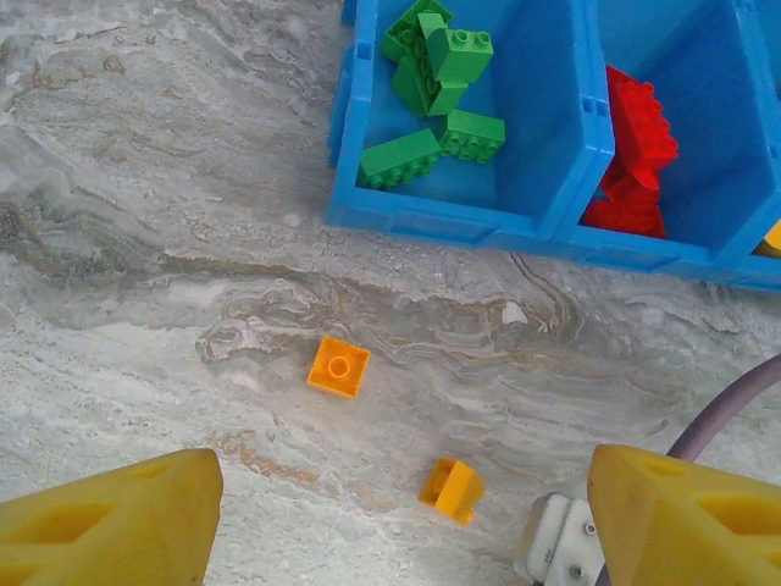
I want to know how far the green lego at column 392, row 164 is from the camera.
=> The camera is 335 mm from the green lego at column 392, row 164.
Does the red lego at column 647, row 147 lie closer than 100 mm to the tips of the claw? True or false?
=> False
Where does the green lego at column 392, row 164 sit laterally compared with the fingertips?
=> Something like 7 mm left.
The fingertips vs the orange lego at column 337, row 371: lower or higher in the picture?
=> The fingertips are lower in the picture.
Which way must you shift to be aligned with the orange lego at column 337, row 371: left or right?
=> Left!
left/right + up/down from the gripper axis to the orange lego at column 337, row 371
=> In the gripper frame, pointing the fingers straight at the orange lego at column 337, row 371 calls for a shift of 41 mm left and 103 mm down.
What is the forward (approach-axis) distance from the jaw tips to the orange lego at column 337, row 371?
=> Close to 182 mm.
